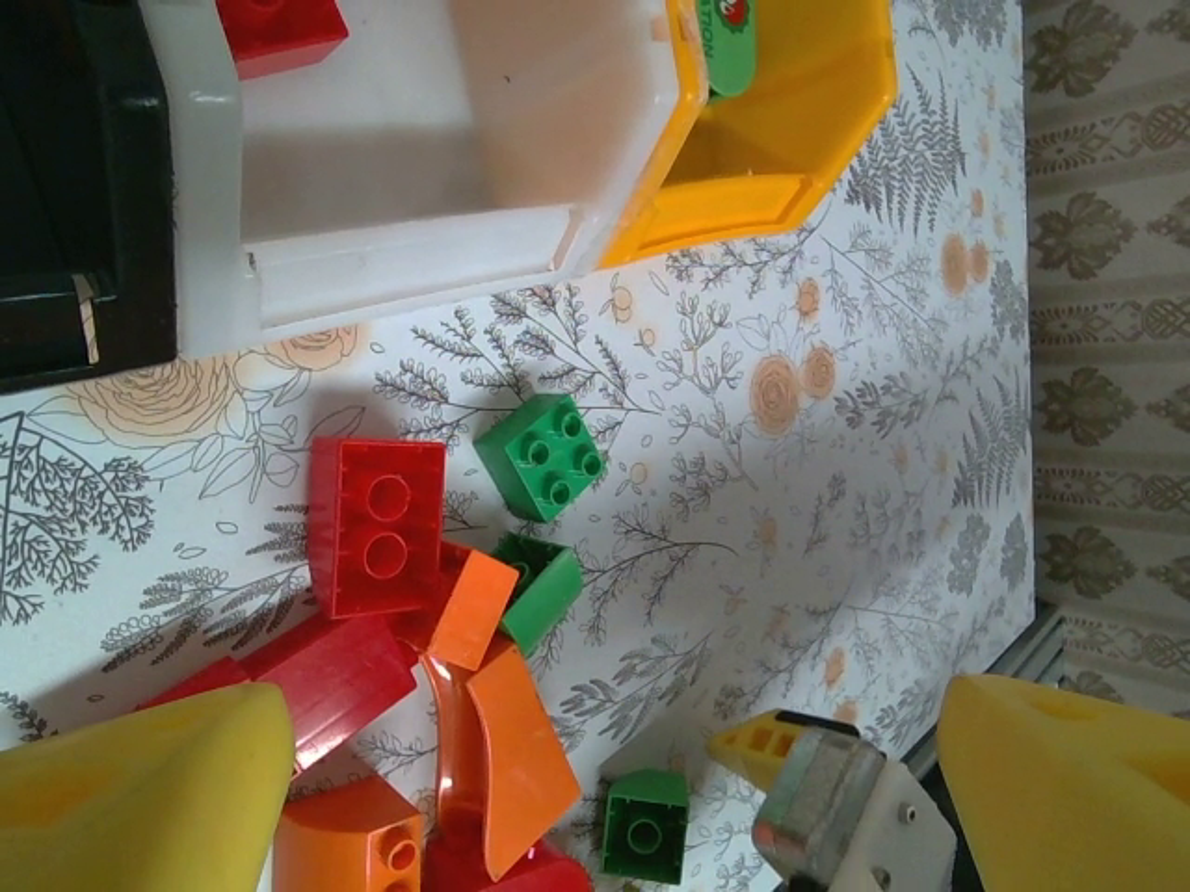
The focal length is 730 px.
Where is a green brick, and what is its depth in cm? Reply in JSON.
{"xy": [646, 822], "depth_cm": 28.7}
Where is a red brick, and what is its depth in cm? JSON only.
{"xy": [376, 526], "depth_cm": 20.0}
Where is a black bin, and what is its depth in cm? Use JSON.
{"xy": [75, 168], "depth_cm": 13.2}
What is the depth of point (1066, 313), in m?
0.596
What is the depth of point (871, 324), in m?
0.409
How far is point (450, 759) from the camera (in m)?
0.232
